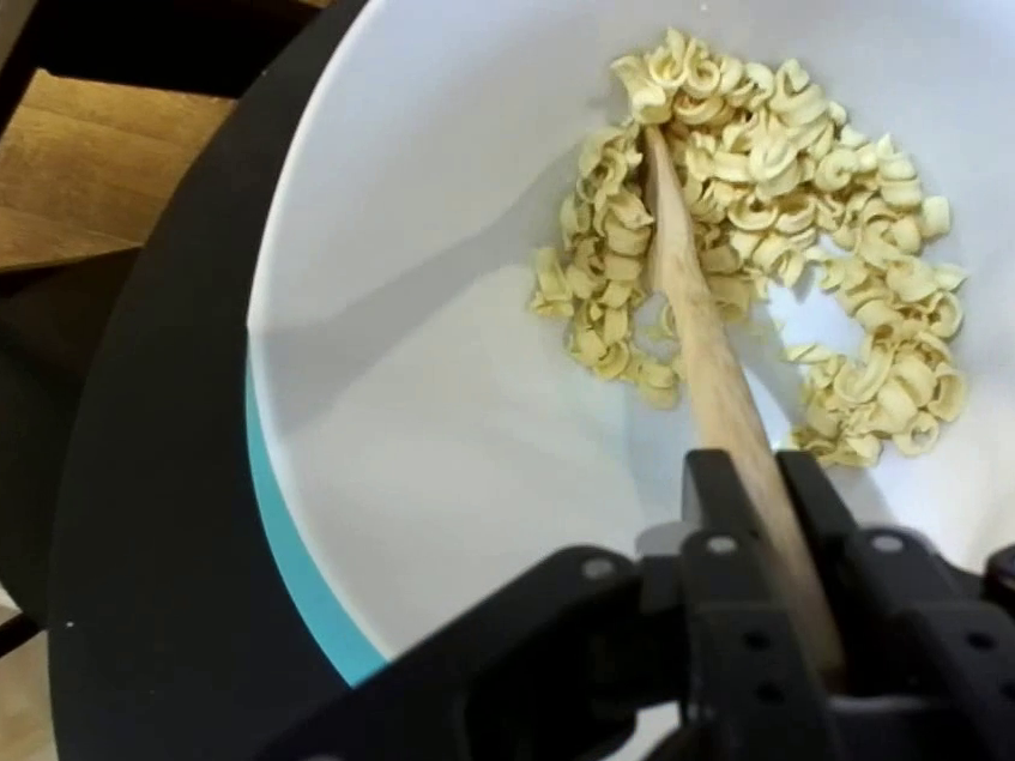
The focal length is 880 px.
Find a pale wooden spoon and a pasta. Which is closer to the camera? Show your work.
Pale wooden spoon: at (731, 429), depth ≈ 17.7 cm
Pasta: at (795, 183), depth ≈ 33.9 cm
Depths: 17.7 < 33.9
Closer to the camera: pale wooden spoon
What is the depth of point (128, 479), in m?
0.49
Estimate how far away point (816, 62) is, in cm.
31.5
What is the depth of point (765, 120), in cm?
33.1
